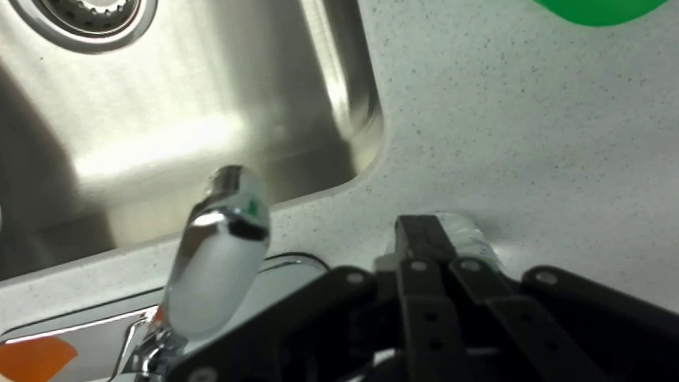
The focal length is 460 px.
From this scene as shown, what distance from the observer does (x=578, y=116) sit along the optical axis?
297 millimetres

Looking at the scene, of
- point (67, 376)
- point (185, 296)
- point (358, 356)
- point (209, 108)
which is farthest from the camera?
point (209, 108)

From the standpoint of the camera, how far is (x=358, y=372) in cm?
12.1

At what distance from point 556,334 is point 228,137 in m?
0.380

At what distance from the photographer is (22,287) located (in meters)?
0.312

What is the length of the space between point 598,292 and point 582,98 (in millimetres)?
213

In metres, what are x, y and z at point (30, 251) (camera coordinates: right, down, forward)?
(-0.277, 0.054, 0.406)

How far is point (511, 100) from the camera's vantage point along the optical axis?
0.937 feet

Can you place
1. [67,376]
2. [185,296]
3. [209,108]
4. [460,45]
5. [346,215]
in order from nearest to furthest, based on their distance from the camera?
[185,296]
[460,45]
[346,215]
[67,376]
[209,108]

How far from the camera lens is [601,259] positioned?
363 mm

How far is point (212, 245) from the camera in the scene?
0.449 ft

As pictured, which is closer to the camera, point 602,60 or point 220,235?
point 220,235

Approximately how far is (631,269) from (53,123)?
51.1 centimetres

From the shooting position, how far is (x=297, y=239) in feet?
1.044

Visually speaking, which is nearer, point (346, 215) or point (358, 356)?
point (358, 356)

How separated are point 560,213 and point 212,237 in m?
0.280

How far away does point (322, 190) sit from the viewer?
315 millimetres

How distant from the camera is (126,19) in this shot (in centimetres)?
38.8

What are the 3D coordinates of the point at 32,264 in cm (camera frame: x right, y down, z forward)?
(-24.0, 5.7, 35.5)

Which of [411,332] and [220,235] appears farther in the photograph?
[220,235]

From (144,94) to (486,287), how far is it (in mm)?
380

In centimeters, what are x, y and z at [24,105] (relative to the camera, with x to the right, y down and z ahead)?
(-28.0, -7.6, 40.2)

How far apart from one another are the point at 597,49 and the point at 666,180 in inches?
4.89
